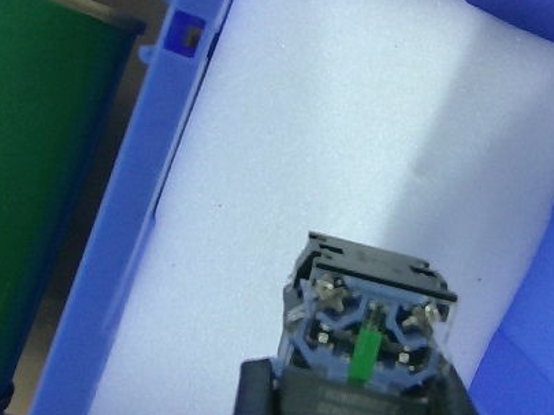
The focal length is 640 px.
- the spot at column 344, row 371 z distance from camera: 14.8 centimeters
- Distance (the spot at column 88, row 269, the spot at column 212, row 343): 13.2 centimeters
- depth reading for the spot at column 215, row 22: 15.7 centimeters
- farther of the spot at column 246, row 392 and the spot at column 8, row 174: the spot at column 8, row 174
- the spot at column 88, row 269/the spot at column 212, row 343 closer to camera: the spot at column 88, row 269
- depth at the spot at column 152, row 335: 28.5 centimeters
